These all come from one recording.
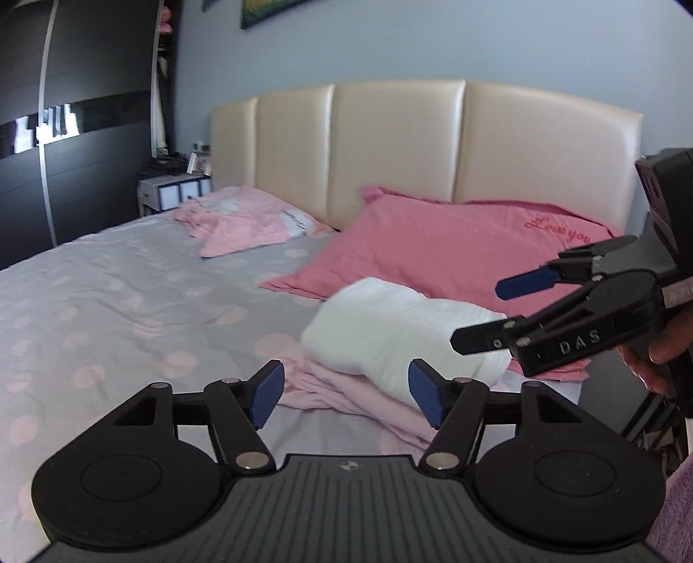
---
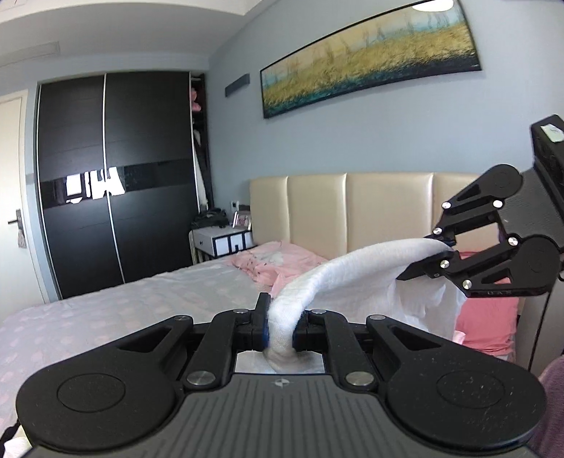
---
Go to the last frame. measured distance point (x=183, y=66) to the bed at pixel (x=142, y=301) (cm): 238
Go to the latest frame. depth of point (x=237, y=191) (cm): 242
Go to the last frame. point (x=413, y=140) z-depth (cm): 109
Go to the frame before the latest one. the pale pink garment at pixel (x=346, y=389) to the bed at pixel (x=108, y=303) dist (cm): 65
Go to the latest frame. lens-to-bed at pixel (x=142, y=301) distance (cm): 124
